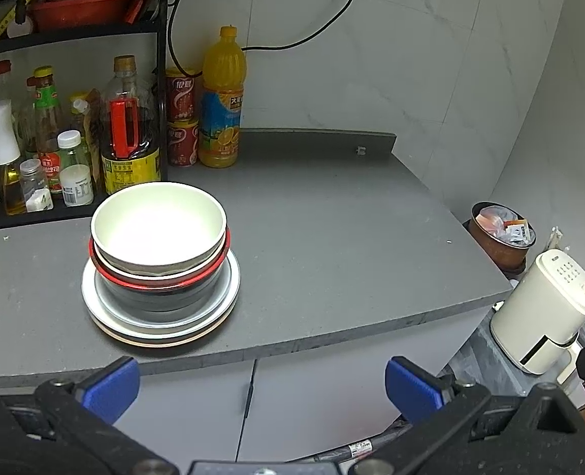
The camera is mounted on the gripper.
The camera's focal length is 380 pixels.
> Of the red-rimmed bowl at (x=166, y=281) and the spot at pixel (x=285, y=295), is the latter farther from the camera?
Yes.
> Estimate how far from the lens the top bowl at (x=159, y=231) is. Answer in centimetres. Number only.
42.7
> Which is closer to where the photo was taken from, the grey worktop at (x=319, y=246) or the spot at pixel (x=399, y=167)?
grey worktop at (x=319, y=246)
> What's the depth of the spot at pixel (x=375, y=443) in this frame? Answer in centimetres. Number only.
94.2
